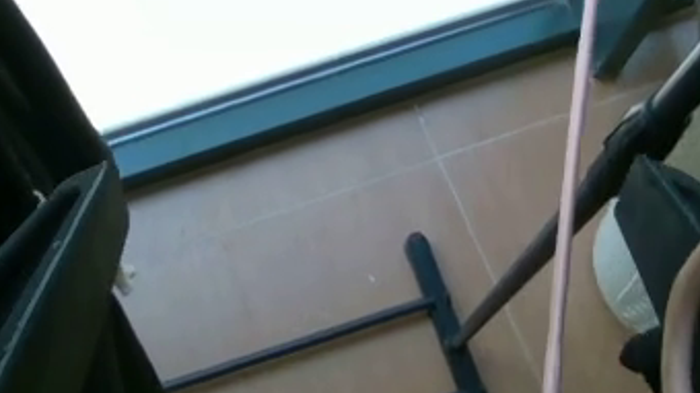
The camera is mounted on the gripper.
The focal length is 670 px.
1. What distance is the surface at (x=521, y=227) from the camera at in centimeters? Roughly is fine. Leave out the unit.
118
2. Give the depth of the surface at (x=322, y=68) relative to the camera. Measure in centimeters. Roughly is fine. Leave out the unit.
129
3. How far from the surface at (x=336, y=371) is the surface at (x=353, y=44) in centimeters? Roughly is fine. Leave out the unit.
62
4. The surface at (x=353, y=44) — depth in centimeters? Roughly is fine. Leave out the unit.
130
